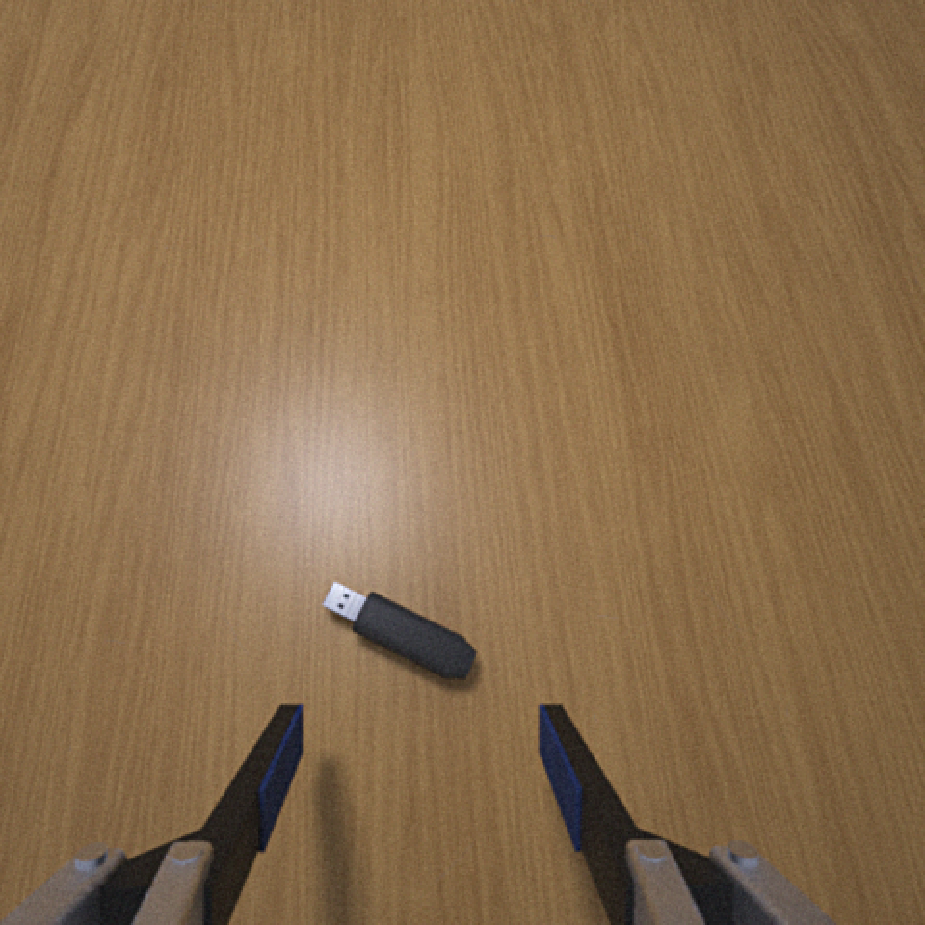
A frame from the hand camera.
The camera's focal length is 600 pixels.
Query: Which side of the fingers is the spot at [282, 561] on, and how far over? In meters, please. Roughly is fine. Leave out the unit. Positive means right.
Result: -0.05
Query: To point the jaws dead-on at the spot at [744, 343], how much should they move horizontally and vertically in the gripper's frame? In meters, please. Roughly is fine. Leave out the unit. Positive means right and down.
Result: 0.13, -0.11
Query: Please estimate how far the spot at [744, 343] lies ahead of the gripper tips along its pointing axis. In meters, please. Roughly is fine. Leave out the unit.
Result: 0.08
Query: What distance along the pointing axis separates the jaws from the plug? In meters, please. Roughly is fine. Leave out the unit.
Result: 0.03
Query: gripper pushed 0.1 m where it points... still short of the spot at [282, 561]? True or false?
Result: False.
